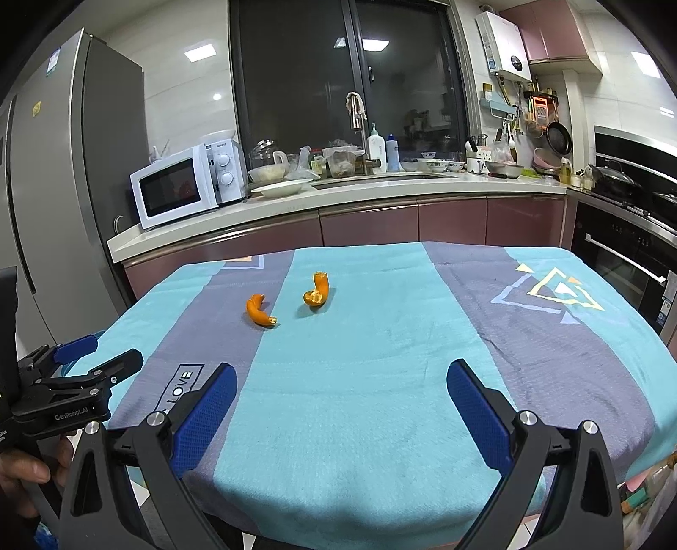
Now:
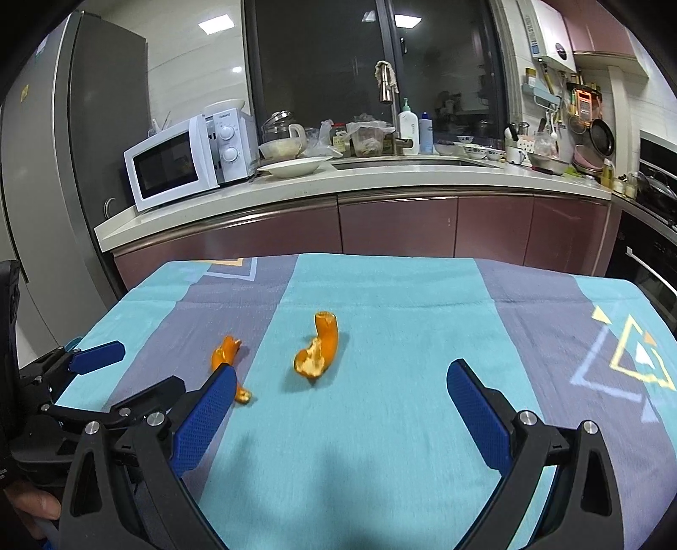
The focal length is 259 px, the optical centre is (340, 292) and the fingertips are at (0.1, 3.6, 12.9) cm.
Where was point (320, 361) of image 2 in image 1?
[319, 298]
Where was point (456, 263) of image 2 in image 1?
[409, 245]
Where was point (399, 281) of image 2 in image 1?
[369, 259]
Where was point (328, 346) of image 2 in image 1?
[323, 291]
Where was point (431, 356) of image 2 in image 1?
[389, 295]
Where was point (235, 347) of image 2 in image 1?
[260, 299]
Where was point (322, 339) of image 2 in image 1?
[319, 288]
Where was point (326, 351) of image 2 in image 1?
[322, 293]
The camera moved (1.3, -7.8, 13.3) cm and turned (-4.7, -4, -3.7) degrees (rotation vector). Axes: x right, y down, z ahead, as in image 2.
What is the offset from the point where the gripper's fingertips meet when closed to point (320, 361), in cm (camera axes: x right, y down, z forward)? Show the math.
Same point in image 1: (319, 298)
Lens distortion: small
Without the rotation = (319, 298) rotated by (4.7, 4, 3.7) degrees = (337, 276)
Shift in y = 276 - 361 = -85 px
Pixels from centre = 276 - 292 = -16 px
Depth = (focal length * move down - pixels from centre * move ahead) / shift = (259 * (-7.8) - (-16) * 13.3) / (-85) = (-2020.2 - (-212.8)) / (-85) = -1807.4 / (-85) = 21.3 cm
Right of the camera = (x - centre x) * depth / focal length = (320 - 340) * 21.3 / 259 = -1.6 cm
Down from the camera = (y - centre y) * depth / focal length = (361 - 292) * 21.3 / 259 = 5.7 cm
Offset = (right, down, depth) - fingertips = (-1.6, 5.7, 21.3) - (0.1, 3.6, 12.9) = (-1.7, 2.1, 8.4) cm
Is that point where the fingertips would close? no
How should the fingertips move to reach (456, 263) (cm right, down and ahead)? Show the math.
Same point in image 1: (409, 245)
Lens distortion: small
Without the rotation = (409, 245) rotated by (4.7, 4, 3.7) degrees = (434, 227)
Shift in y = 227 - 263 = -36 px
Pixels from centre = 227 - 292 = -65 px
Depth = (focal length * move down - pixels from centre * move ahead) / shift = (259 * (-7.8) - (-65) * 13.3) / (-36) = (-2020.2 - (-864.5)) / (-36) = -1155.7 / (-36) = 32.1 cm
Right of the camera ~ 15.7 cm
Down from the camera ~ -4.0 cm
Offset = (right, down, depth) - fingertips = (15.7, -4.0, 32.1) - (0.1, 3.6, 12.9) = (15.6, -7.6, 19.2) cm
Is that point where the fingertips would close? no
